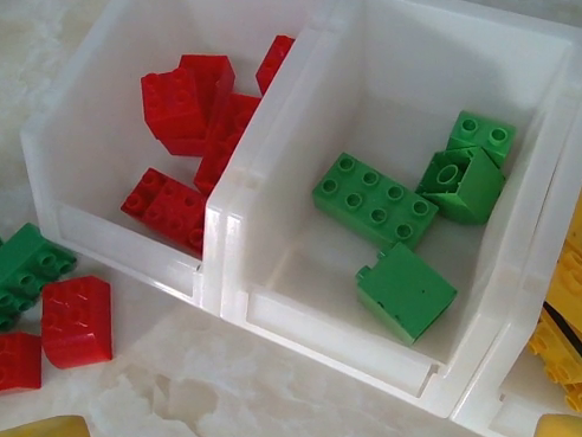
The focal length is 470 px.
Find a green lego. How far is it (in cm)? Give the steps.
Pixel: (402, 290)
Endpoints: (377, 264), (433, 321)
Size in pixels = √((433 − 377)² + (321 − 264)²) = 80 px
True size ≈ 3.8 cm
Depth = focal length × true size ÷ size in pixels = 470 × 3.8 ÷ 80 = 22.3 cm
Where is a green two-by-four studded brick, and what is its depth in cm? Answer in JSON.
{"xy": [6, 284], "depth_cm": 26.1}
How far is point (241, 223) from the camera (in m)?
0.202
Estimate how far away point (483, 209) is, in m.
0.250
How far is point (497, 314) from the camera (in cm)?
17.5
